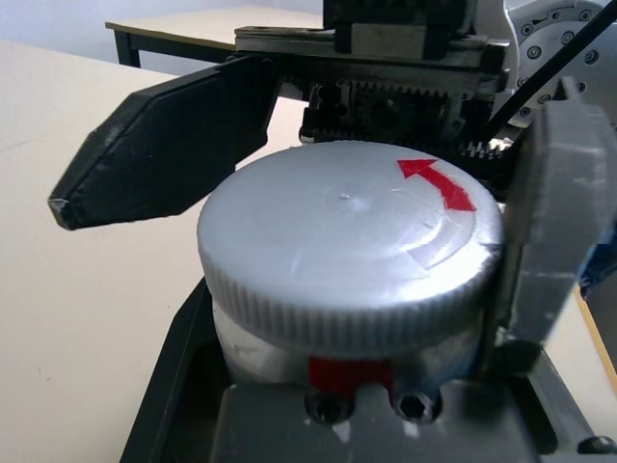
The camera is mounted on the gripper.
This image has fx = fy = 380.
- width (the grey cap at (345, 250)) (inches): 2.1
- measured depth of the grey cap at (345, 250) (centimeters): 6.6
